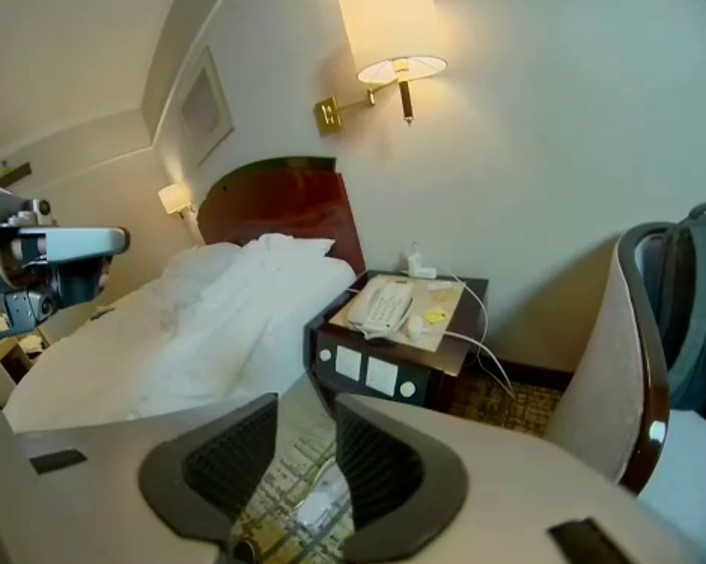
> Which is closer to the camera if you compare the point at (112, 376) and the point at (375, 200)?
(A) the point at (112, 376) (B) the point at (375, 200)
A
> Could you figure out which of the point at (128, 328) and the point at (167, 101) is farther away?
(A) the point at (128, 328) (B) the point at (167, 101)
B
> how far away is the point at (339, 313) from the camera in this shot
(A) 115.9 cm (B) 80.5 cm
B
